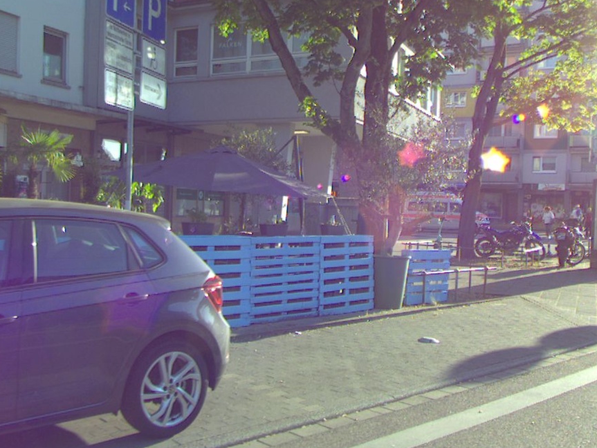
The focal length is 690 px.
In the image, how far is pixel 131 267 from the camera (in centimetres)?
429

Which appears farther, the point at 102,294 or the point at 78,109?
the point at 78,109

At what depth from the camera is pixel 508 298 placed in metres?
11.7

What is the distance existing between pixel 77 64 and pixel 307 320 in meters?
14.3

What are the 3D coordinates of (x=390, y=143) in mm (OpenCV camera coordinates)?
(1299, -1121, 10144)

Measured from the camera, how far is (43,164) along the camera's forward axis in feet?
43.7

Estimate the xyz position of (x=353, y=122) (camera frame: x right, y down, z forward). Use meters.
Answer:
(0.84, -1.54, 10.92)

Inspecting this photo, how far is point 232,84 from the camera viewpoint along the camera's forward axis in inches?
914

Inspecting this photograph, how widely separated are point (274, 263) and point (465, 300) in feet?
12.5

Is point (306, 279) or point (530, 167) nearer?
point (306, 279)

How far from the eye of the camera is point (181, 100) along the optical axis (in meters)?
24.0

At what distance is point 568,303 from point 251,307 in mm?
6068

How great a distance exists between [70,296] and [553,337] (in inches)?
263

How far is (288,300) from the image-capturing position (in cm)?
1003

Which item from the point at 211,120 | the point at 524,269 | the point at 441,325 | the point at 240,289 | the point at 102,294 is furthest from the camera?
the point at 211,120

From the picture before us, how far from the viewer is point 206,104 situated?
77.5 feet

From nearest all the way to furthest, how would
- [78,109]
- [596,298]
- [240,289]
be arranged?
[240,289] < [596,298] < [78,109]

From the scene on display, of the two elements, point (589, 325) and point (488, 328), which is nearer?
point (488, 328)

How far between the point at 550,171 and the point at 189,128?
43559 millimetres

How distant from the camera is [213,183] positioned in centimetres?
825

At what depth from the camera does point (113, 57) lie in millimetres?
6553

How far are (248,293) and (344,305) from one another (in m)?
1.79

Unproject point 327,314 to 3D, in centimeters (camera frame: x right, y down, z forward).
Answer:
(35, 110, 884)
